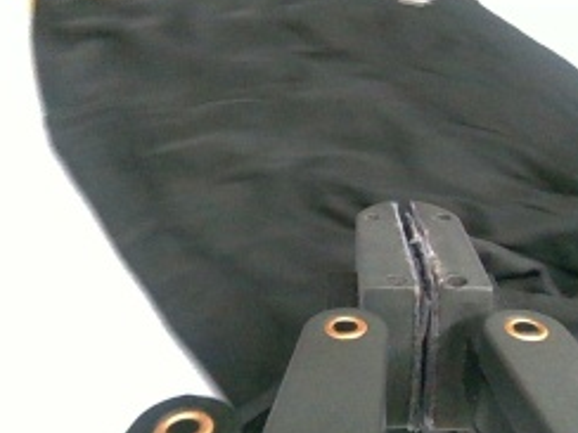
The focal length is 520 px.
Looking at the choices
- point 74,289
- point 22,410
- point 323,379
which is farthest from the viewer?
point 74,289

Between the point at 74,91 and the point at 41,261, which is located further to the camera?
the point at 74,91

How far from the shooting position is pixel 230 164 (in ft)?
0.837

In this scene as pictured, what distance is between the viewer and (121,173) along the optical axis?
246mm

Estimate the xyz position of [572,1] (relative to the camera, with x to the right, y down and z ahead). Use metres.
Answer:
(0.261, -0.200, 0.441)

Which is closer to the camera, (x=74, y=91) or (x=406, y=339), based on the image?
(x=406, y=339)

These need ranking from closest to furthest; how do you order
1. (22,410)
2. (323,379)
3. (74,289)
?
1. (323,379)
2. (22,410)
3. (74,289)

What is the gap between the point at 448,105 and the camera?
1.008 feet

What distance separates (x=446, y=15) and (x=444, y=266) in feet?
1.161

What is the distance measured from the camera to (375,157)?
0.270 metres

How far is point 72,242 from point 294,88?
0.143 meters

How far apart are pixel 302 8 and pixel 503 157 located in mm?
161

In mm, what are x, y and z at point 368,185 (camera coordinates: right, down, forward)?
(41, -16, 257)

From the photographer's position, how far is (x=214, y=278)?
21.8cm

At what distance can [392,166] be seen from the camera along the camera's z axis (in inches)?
10.49

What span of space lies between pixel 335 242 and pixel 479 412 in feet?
0.544

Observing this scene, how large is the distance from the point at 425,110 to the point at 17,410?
0.243m

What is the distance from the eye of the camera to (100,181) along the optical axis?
24.5 cm

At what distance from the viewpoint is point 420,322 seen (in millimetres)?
80

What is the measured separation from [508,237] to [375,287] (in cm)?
18.6

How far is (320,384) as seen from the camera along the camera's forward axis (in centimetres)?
6.1

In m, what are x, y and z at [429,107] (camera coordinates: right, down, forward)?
(0.085, -0.066, 0.301)
